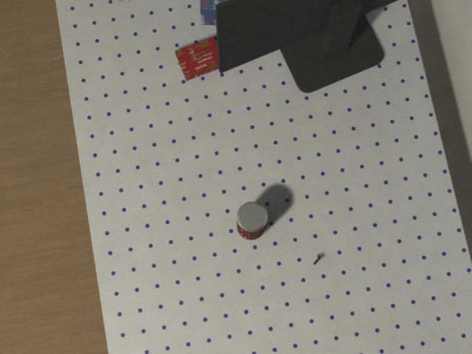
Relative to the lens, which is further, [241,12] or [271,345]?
[271,345]

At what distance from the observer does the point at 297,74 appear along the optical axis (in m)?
2.020

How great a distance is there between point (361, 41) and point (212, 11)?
0.359m

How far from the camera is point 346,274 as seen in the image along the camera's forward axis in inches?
75.93

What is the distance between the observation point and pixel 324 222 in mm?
1954

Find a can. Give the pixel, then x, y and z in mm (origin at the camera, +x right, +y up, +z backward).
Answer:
(251,220), at (34, -93, -1831)

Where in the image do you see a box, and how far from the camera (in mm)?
[198,58], 2013 mm

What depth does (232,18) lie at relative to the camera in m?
1.617

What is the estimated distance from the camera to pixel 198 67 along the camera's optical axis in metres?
2.008

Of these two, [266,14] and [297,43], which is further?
[297,43]

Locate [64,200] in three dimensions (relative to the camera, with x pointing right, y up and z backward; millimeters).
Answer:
(-513, -70, -2590)

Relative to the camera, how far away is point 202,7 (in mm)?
1966

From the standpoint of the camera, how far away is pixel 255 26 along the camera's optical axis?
1.706 meters

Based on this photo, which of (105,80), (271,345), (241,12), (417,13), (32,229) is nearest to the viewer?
(241,12)

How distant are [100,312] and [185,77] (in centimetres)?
85.6

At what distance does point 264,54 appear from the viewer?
6.175 feet

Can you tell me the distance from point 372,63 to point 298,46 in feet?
0.580

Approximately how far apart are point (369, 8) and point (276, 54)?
10.28 inches

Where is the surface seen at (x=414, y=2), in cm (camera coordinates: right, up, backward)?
(48.3, 47.3, -234.8)
